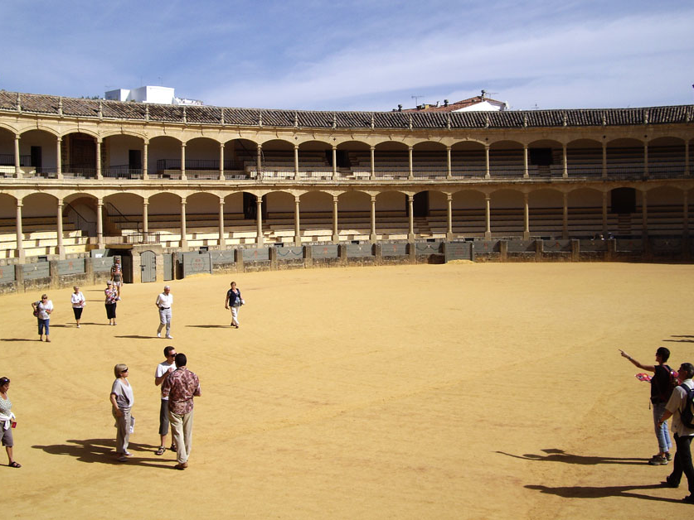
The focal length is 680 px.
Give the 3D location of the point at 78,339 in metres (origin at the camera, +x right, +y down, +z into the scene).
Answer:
(-7.17, 2.13, 18.08)

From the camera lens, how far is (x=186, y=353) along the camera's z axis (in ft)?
53.2

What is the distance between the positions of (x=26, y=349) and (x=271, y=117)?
29.2 m

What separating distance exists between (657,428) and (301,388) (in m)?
6.39

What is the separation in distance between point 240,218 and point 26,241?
1328cm

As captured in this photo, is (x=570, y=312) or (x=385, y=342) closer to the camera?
(x=385, y=342)

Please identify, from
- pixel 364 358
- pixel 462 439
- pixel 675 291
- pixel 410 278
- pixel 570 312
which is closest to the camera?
pixel 462 439

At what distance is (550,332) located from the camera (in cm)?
1841

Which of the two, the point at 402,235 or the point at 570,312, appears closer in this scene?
the point at 570,312

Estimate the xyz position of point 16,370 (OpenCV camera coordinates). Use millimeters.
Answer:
(-7170, 2399, 14680)

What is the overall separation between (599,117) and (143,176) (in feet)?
96.1

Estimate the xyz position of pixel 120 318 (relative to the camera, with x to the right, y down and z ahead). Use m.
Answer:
(-7.18, 1.85, 21.49)

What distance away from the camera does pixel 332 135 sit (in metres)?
43.9

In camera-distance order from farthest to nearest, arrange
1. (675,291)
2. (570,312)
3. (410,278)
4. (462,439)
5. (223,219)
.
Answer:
1. (223,219)
2. (410,278)
3. (675,291)
4. (570,312)
5. (462,439)

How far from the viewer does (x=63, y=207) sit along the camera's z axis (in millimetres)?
37932

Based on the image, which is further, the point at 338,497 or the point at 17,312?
the point at 17,312

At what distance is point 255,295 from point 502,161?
26784 mm

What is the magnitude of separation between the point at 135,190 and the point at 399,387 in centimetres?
2910

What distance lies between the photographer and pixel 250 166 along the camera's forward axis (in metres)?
43.9

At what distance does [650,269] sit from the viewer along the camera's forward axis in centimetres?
3535

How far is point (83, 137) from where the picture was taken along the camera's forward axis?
38.7 m

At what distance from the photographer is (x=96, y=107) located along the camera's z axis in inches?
1486

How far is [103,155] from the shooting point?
39.7 metres
